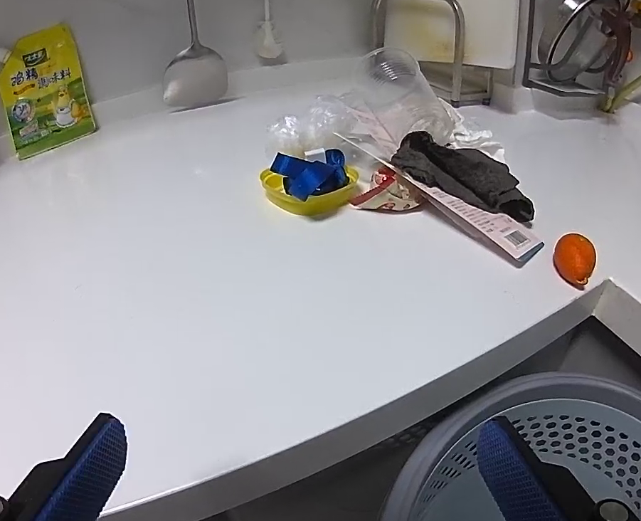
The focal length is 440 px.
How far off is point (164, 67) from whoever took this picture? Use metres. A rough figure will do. ~0.59 m
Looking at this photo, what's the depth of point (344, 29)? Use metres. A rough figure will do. ~0.69 m
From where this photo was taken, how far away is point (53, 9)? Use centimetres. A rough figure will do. ~46 cm
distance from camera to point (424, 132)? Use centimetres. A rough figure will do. ~33 cm
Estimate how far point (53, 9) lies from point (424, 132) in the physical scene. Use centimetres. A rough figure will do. ~54 cm
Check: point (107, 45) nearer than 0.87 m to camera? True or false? true
